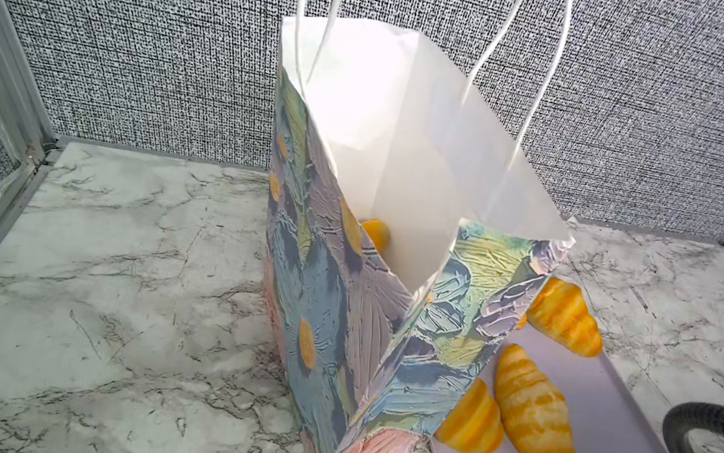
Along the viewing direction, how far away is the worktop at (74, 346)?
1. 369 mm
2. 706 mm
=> 1
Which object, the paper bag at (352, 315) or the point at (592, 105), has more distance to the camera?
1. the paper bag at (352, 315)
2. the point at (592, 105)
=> 2
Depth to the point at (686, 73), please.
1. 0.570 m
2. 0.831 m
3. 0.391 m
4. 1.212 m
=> 1
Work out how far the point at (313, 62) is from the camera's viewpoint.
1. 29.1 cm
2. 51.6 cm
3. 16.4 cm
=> 1
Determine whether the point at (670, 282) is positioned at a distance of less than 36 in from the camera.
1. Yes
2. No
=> 1
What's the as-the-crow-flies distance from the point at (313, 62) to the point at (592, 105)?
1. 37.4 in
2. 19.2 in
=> 2
